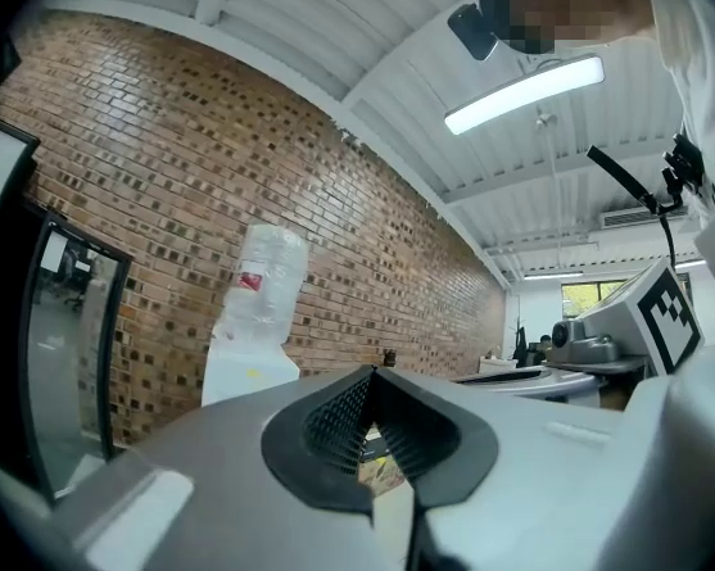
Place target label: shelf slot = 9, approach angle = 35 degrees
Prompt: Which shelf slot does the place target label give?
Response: Shelf slot 9

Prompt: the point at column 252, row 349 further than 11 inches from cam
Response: yep

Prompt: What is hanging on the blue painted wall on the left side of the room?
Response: The wall is brown brick, not blue.

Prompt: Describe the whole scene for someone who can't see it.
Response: This is an indoor workspace seen through a wide-angle lens, with dark gripper fingers at the bottom centre. A long patterned brick wall runs along the left, with a dark-framed reflective panel and something wrapped in clear plastic in front of it. On the right are a white box with a black-and-white marker and some equipment, under a white ceiling with bright strip lights.

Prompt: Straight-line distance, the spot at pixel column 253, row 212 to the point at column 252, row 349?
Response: Just about 27.1 inches.

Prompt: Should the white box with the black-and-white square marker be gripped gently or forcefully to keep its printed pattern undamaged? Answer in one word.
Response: Gently

